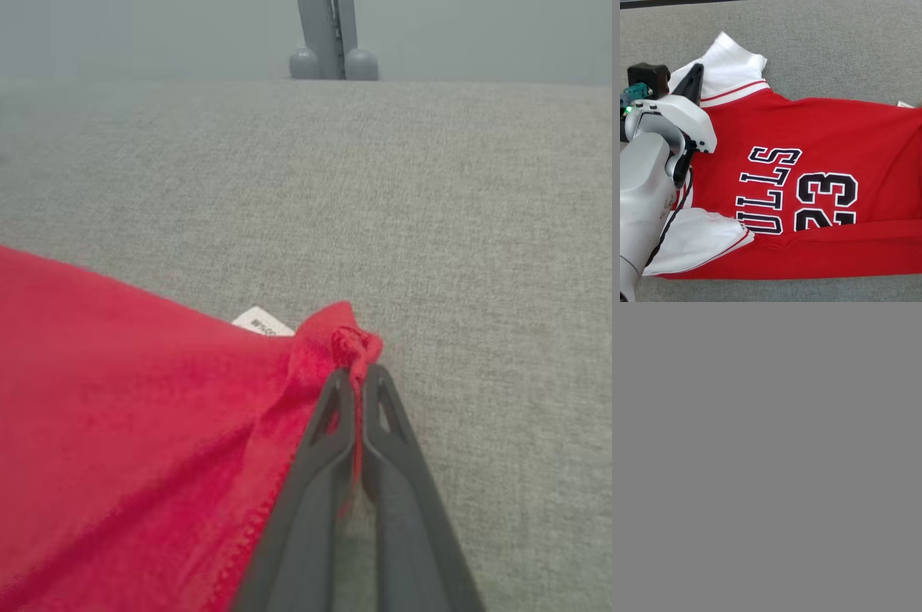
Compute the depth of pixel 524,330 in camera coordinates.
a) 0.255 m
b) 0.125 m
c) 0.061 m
b) 0.125 m
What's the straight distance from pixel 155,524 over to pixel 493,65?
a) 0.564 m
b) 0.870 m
a) 0.564 m
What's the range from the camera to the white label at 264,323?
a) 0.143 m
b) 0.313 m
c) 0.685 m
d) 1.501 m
a) 0.143 m
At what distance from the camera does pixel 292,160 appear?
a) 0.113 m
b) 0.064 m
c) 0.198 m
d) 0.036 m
c) 0.198 m
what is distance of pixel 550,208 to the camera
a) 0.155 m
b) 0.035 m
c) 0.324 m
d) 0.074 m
a) 0.155 m
